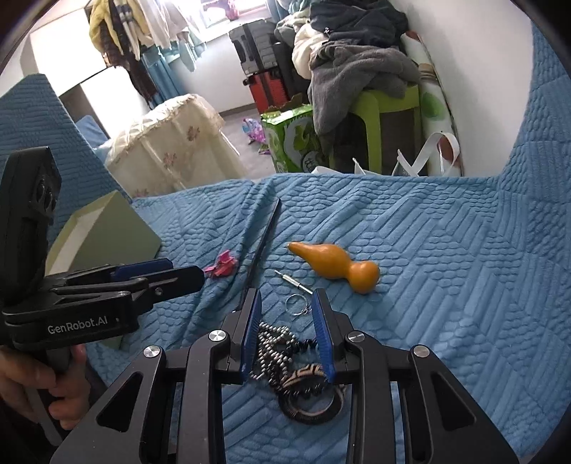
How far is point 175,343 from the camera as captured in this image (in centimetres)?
18.2

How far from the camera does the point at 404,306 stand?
159 mm

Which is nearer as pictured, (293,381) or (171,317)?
(293,381)

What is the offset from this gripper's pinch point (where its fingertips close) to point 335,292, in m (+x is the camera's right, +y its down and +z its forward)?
(0.044, 0.010, 0.053)

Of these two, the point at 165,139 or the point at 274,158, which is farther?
the point at 274,158

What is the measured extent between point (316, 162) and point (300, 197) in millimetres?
592

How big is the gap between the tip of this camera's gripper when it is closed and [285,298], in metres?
0.064

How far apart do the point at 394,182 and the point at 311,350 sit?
0.220 m

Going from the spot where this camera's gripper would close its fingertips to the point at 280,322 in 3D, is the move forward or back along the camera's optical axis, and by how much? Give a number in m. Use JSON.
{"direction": "forward", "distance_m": 0.048}

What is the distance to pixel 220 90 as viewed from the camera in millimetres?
1881

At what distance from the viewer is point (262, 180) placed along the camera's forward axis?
30.3 centimetres

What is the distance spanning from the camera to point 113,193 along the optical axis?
21.2 centimetres

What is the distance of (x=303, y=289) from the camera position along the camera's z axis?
189 mm

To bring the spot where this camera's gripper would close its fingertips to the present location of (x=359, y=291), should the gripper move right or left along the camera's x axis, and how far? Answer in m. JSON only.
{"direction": "right", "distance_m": 0.061}

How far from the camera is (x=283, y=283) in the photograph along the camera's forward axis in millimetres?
201

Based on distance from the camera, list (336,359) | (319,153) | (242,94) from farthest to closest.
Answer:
(242,94)
(319,153)
(336,359)

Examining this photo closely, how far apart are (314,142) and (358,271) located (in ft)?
2.248

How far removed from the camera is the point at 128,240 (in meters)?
0.231

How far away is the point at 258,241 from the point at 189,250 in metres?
0.097

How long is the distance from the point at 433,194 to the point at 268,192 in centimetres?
21.2

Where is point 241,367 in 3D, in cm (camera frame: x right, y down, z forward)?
(-1.4, 4.3, 6.3)

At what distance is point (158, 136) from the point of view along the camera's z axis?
1.756ft

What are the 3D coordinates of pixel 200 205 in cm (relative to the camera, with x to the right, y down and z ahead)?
(-12.9, -5.1, 32.2)

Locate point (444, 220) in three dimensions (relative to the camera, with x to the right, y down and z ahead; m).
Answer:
(0.179, -0.020, 0.197)

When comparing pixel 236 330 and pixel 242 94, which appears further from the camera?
pixel 242 94

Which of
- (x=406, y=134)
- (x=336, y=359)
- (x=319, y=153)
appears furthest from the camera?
(x=319, y=153)

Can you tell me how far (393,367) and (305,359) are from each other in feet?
0.349
